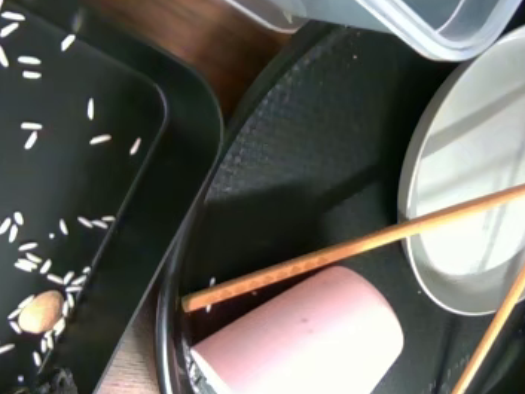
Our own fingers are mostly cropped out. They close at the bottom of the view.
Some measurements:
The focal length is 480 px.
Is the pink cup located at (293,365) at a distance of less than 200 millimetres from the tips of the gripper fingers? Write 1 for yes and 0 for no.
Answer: 1
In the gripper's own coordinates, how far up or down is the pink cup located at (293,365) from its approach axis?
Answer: 72 millimetres down
